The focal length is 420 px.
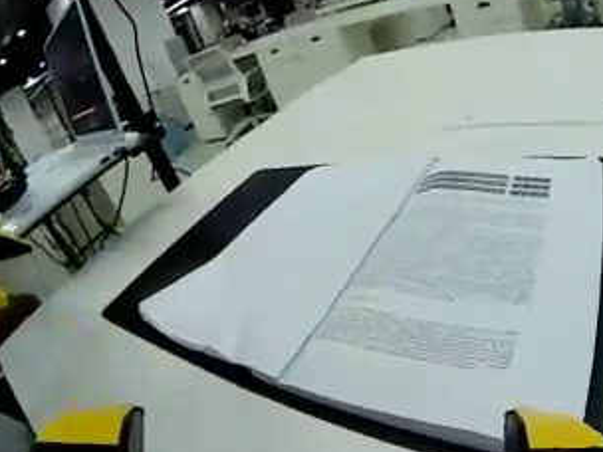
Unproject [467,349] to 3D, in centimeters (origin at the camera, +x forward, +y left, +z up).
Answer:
(22.4, -9.6, -7.2)

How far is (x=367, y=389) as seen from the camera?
22.8cm

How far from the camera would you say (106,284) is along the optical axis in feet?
1.680

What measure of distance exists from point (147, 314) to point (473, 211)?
1.061ft

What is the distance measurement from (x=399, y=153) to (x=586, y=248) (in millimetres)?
291

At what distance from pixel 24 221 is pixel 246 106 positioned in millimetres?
3134

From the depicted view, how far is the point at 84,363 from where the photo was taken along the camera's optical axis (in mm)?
373

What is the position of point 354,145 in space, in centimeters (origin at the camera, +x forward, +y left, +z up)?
(58.5, -7.4, 11.4)

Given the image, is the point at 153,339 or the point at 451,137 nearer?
the point at 153,339

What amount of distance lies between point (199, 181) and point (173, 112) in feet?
12.204

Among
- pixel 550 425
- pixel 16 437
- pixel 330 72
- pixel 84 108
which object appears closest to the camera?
pixel 550 425

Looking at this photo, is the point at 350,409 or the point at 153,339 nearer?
the point at 350,409

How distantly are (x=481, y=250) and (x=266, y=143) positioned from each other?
1.736 ft

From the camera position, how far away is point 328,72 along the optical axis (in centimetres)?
265.6

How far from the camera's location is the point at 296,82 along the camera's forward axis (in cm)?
282.9

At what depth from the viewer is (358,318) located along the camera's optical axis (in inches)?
11.14

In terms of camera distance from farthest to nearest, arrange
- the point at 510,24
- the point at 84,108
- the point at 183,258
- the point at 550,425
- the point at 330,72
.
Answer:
the point at 330,72
the point at 510,24
the point at 84,108
the point at 183,258
the point at 550,425

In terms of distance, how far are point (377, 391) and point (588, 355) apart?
0.123m

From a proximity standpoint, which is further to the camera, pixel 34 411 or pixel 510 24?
pixel 510 24

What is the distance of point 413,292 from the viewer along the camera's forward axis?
28.4 centimetres

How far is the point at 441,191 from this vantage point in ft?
1.246

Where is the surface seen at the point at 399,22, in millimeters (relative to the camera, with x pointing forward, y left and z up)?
(3142, -805, 1701)

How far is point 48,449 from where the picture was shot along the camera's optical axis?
4.04 inches
